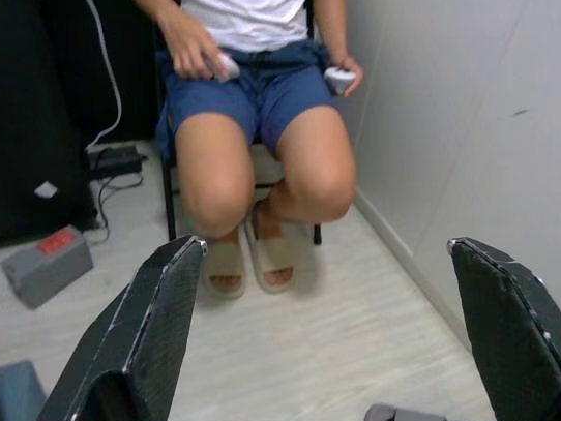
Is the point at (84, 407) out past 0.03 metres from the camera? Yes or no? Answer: yes
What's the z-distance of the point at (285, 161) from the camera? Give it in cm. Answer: Along the camera's viewing axis, the point at (285, 161) is 85.4 centimetres out.
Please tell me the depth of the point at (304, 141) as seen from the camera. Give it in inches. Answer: Measured from the camera, the point at (304, 141) is 32.4 inches away.
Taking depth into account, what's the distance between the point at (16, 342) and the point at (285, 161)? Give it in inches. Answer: Going straight from the point at (16, 342) to the point at (285, 161) covers 27.7 inches.
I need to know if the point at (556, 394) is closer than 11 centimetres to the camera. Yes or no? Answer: yes
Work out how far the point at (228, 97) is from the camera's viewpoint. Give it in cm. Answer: The estimated depth of the point at (228, 97) from the camera is 84.8 centimetres.
